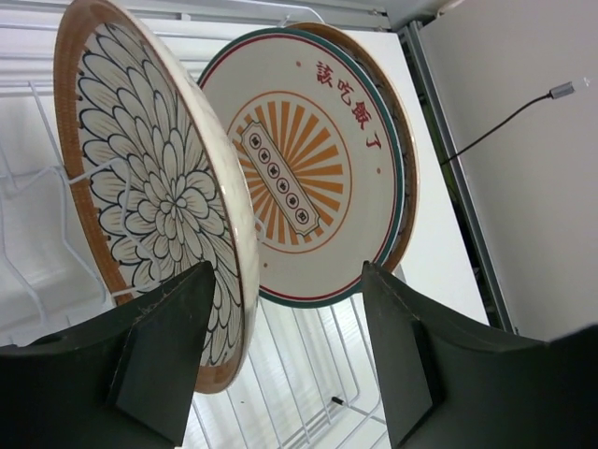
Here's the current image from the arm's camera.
How far apart, point to point, are the spot at pixel x=144, y=216 and the pale-rimmed sunburst plate seen at x=299, y=164, in centimeters? Answer: Straight line: 11.3 cm.
What distance is there between the spot at pixel x=274, y=293 and the spot at pixel x=442, y=312, in centimeters? Answer: About 21.8 cm, straight-line.
In terms of distance to the camera, which is greater: the pale-rimmed sunburst plate seen at x=299, y=164 or the spot at pixel x=94, y=396? Answer: The pale-rimmed sunburst plate seen at x=299, y=164 is the farther one.
what's the real distance the spot at pixel x=157, y=233 to the spot at pixel x=100, y=365
Use centimeters. Answer: That's roughly 17.6 cm.
How far is it from the spot at pixel x=195, y=363 over to the spot at pixel x=94, y=396, in centimeters? Answer: About 6.2 cm, straight-line.
Depth estimate for the spot at pixel x=144, y=216, please. Use centimeters. Answer: The depth is 23.6 cm.
